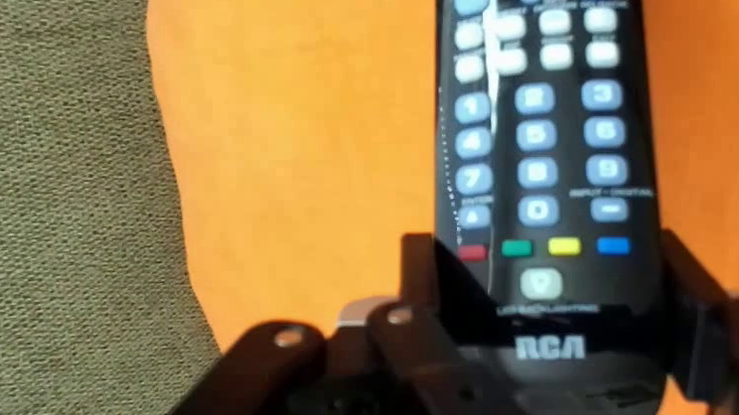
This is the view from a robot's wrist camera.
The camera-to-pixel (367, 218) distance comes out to 28.5 centimetres.
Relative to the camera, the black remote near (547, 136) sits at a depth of 14.8 centimetres.
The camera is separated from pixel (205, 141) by 32.4 centimetres.
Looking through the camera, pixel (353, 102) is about 27.2 centimetres away.
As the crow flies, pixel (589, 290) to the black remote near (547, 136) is 3.2 centimetres.
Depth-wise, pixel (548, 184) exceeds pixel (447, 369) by 4.4 centimetres.
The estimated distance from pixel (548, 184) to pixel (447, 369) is 5.8 centimetres.
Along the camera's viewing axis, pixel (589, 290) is 14.1 centimetres out.
